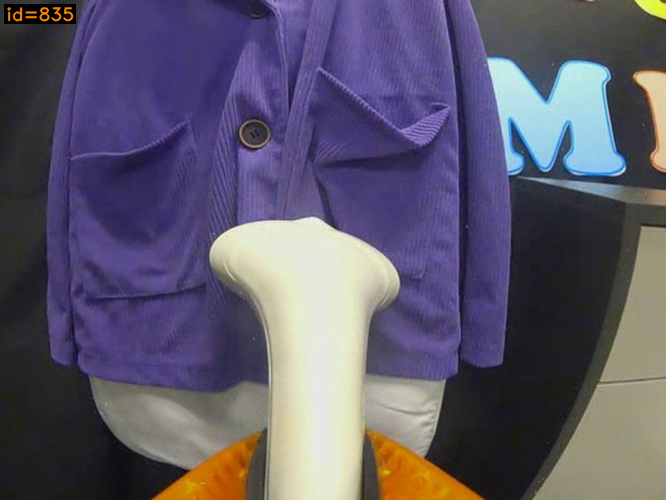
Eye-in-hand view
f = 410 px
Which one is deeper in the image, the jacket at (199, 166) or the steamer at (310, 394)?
I think the jacket.
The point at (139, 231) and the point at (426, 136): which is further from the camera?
That's the point at (139, 231).
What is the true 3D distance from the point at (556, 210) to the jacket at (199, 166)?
I'd say 30 centimetres.
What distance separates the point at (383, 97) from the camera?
About 26 centimetres from the camera.
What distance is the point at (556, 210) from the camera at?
The depth is 33 centimetres.
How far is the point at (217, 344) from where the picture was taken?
30 centimetres, roughly.
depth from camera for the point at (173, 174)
That's 29 centimetres.
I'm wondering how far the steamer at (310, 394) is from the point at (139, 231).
That's roughly 24 centimetres.
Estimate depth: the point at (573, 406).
It's roughly 28 centimetres from the lens.
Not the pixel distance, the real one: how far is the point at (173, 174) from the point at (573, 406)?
About 38 centimetres apart.
